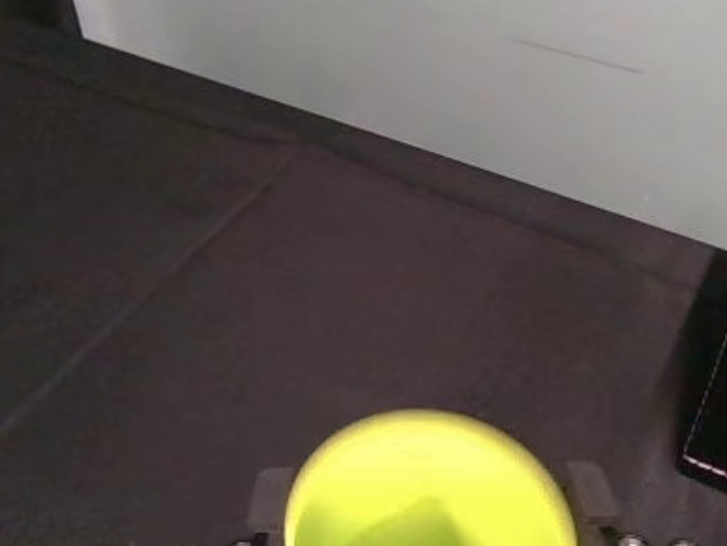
Prompt: Tell me by how much the spot at pixel (407, 107) is farther from the camera than the spot at pixel (578, 226).
Response: 37.8 cm.

Prompt: ok so the spot at pixel (118, 432) and the spot at pixel (619, 106), which one is further away from the camera in this shot
Response: The spot at pixel (619, 106).

Prompt: The spot at pixel (634, 132) and the spot at pixel (317, 252): which is further from the camera?
Response: The spot at pixel (634, 132).

Prompt: Looking at this photo, what's the depth of the spot at pixel (469, 126)?
Response: 75.9 cm.

Prompt: How far is the spot at pixel (469, 126) located from the spot at pixel (317, 252)?
Response: 40.8 cm.

